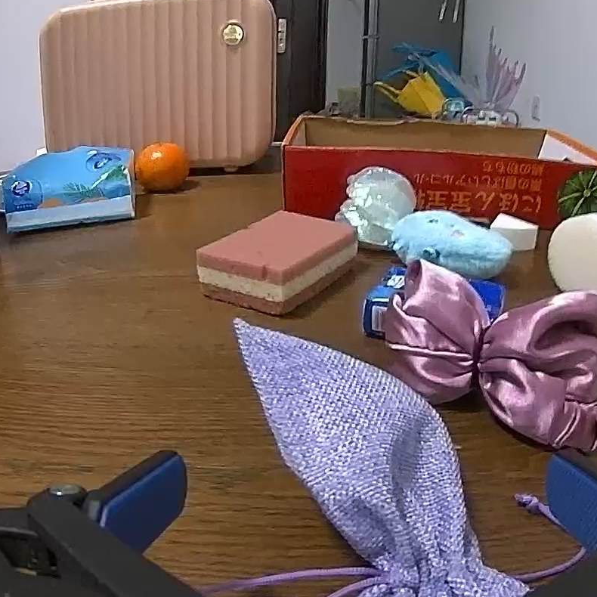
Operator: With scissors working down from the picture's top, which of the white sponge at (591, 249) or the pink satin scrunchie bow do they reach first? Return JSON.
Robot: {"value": "the white sponge"}
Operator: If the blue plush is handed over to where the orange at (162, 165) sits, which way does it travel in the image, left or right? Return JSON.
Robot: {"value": "left"}
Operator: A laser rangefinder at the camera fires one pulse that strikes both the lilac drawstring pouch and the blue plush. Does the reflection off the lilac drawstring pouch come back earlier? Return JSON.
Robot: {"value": "yes"}
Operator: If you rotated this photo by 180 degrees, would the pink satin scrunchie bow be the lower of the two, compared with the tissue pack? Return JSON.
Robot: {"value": "no"}
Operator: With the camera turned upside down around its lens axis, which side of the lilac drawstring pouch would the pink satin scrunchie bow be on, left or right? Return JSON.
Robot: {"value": "left"}
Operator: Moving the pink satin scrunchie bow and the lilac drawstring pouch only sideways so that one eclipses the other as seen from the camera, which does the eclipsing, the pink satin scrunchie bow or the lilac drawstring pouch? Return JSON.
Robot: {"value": "the lilac drawstring pouch"}
